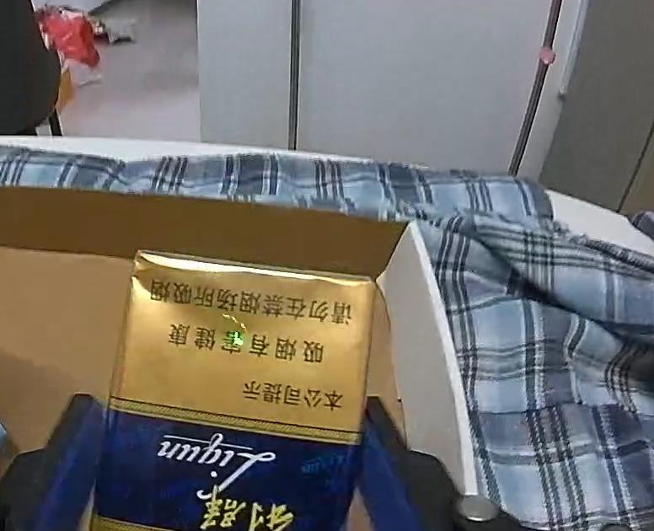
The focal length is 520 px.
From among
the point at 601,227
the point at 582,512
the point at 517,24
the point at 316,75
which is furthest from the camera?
the point at 316,75

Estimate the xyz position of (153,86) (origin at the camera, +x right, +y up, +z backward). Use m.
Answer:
(-0.740, 0.801, -2.102)

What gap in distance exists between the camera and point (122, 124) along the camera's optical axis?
1.833m

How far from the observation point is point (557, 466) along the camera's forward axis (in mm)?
193

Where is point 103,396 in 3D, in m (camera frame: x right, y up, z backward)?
(-0.085, -0.051, -0.183)

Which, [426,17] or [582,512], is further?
[426,17]

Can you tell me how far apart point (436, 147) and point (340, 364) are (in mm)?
1299

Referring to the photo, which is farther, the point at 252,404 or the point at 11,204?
the point at 11,204

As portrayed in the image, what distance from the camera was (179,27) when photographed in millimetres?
2723

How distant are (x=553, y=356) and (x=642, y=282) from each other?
0.063 metres

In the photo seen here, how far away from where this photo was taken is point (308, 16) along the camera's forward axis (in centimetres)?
113.6

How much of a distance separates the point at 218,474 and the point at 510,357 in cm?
16.8

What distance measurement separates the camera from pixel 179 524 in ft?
0.310

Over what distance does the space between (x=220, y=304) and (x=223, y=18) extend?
123.9 centimetres

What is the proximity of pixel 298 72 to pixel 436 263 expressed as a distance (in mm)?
1071

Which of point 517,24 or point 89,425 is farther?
point 517,24

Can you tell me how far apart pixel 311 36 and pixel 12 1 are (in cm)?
68.9

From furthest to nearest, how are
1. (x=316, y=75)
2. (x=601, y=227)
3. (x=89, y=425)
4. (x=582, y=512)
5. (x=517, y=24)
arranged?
(x=316, y=75)
(x=517, y=24)
(x=601, y=227)
(x=582, y=512)
(x=89, y=425)

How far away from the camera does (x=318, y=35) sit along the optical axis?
3.829 ft

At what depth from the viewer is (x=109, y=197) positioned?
21.4 centimetres

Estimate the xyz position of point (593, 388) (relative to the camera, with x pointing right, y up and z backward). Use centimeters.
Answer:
(13.3, -5.7, -22.5)

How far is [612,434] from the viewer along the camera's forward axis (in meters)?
0.206

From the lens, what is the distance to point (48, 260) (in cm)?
22.7
